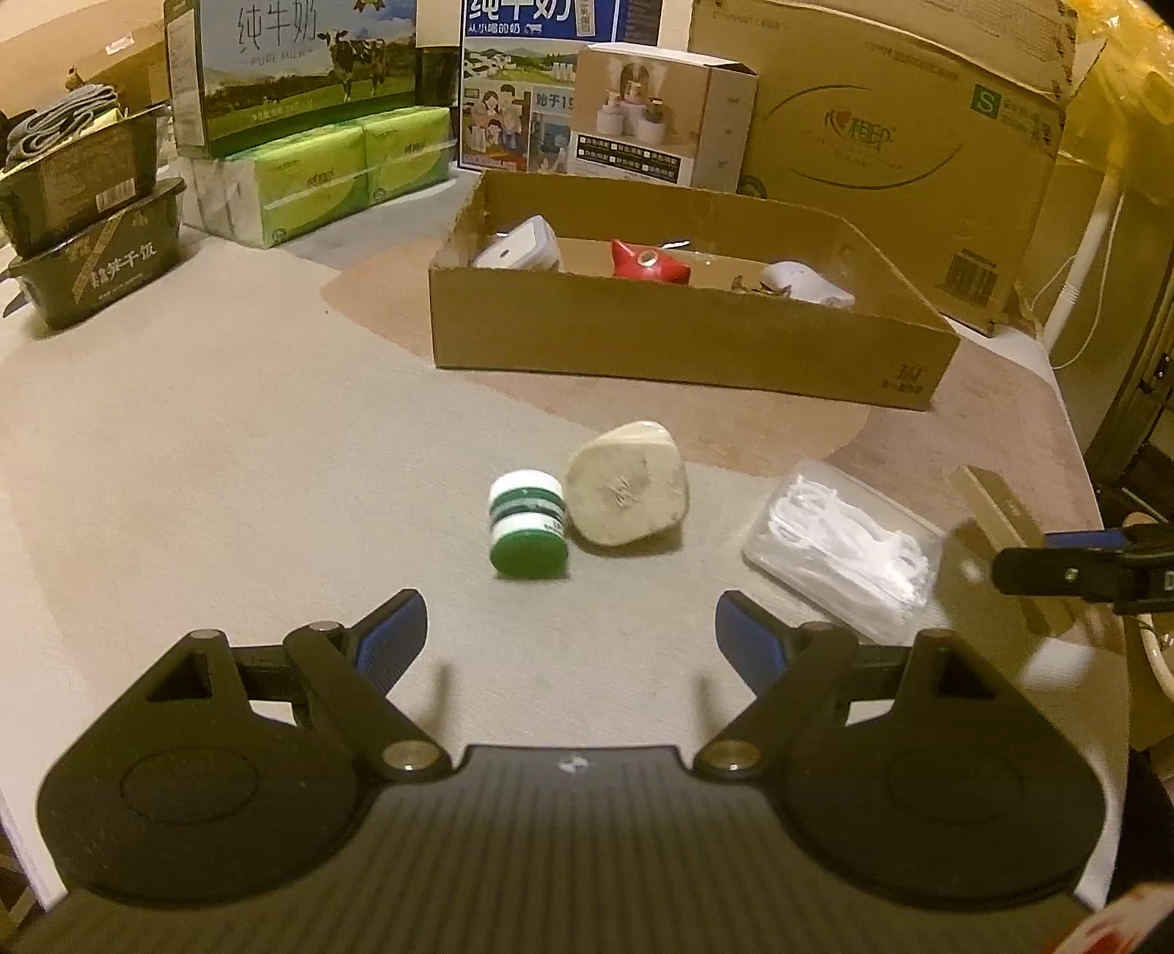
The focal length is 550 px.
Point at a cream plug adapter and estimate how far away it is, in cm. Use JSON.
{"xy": [628, 483], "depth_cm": 21.7}
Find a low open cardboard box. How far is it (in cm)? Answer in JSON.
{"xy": [682, 338], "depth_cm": 29.6}
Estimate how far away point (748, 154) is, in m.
0.492
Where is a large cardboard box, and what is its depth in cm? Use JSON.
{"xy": [902, 139], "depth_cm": 38.8}
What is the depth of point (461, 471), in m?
0.257
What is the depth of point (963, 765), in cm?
4.8
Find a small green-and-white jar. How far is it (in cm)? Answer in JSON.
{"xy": [527, 523], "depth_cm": 20.3}
